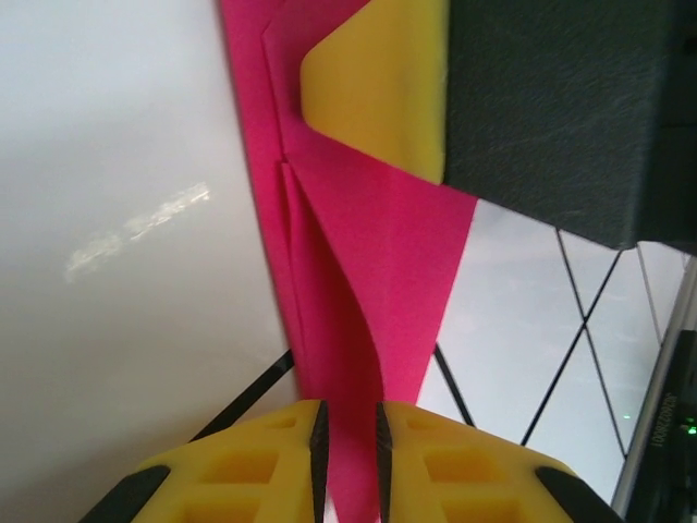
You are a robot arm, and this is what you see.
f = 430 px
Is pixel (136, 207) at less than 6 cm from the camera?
No
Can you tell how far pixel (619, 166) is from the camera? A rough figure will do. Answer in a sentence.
In this image, the depth of pixel (619, 166) is roughly 6 cm.
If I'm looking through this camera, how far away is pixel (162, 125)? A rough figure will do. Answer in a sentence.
The distance between the camera and pixel (162, 125) comes out to 8 cm.
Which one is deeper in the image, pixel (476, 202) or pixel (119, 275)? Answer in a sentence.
From the camera's viewpoint, the farther of pixel (119, 275) and pixel (476, 202) is pixel (476, 202).
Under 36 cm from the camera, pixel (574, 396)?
Yes
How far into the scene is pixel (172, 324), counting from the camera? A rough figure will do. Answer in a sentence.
Along the camera's viewing axis, pixel (172, 324) is 8 cm out.
